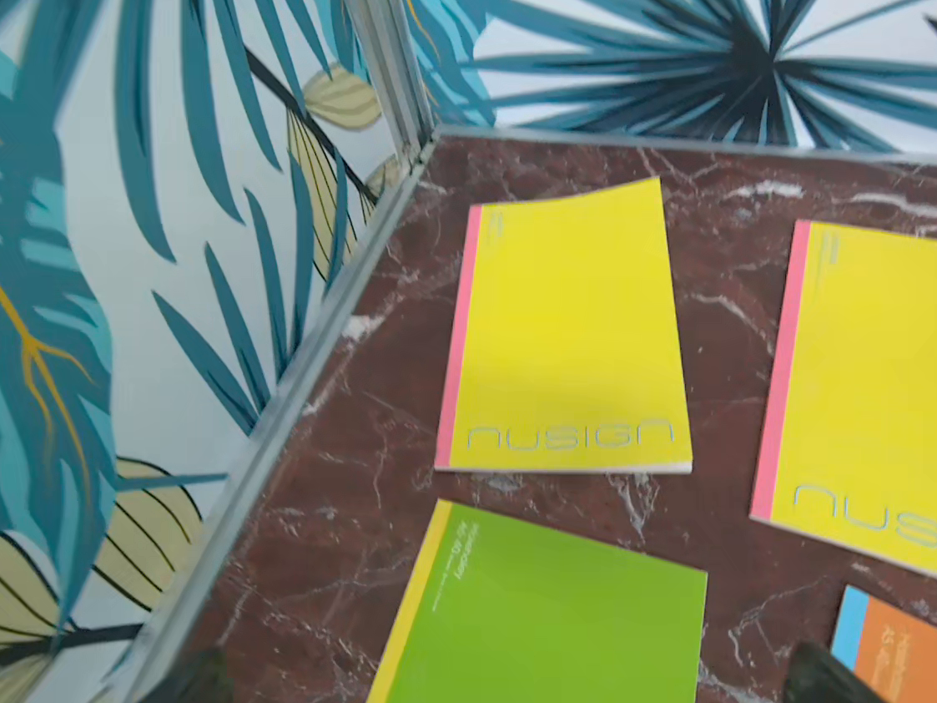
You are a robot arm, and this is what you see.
Q: How far is the green notebook located at (x=528, y=699) from the end effector fingertips? Answer in inches. Digits only.
A: 7.9
